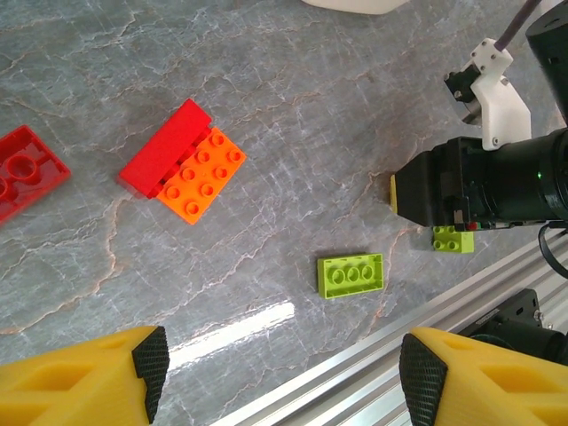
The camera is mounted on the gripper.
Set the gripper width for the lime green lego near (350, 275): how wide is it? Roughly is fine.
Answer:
0.03 metres.
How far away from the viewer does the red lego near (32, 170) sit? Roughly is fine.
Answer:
0.18 metres.
